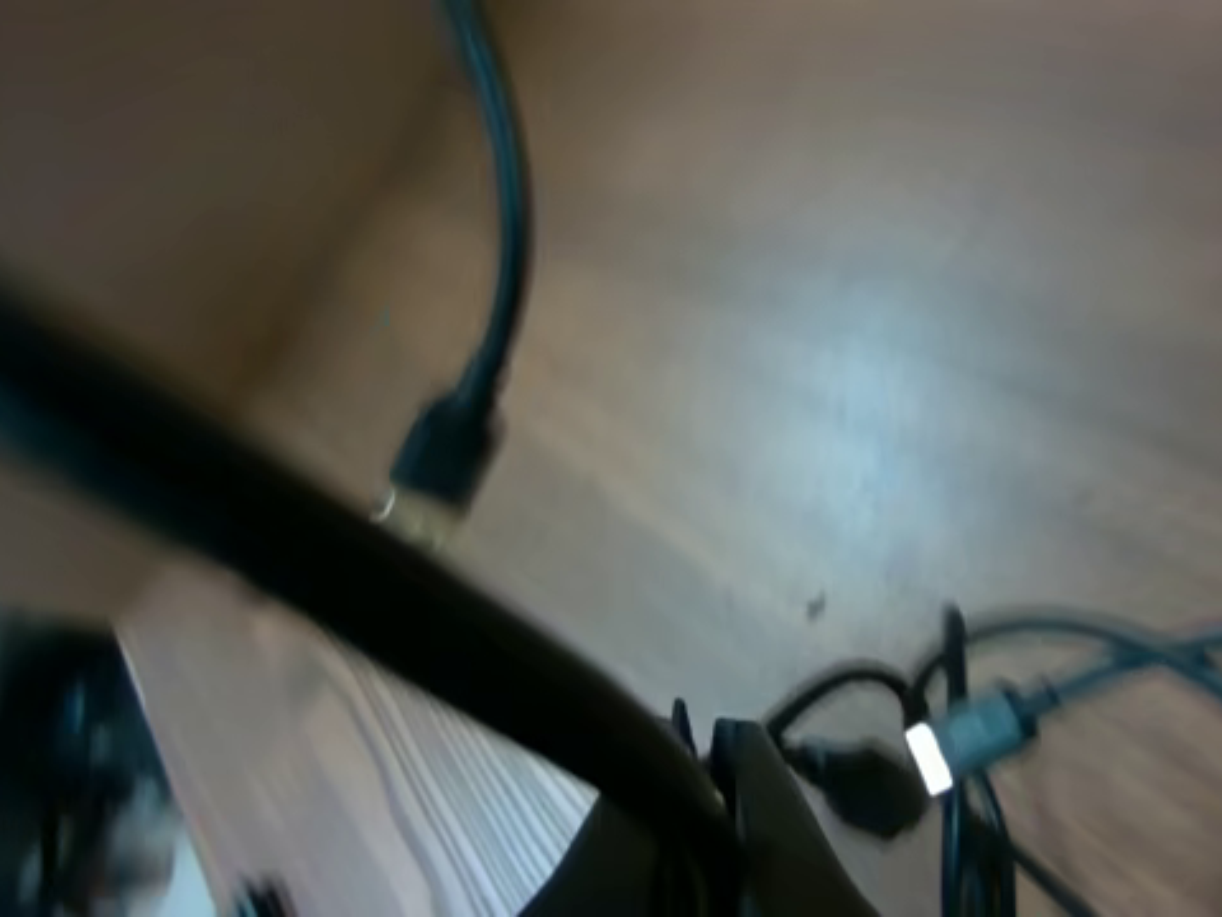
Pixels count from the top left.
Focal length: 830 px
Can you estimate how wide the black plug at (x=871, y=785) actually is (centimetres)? 4.9 cm
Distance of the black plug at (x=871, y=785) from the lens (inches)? 13.8 in
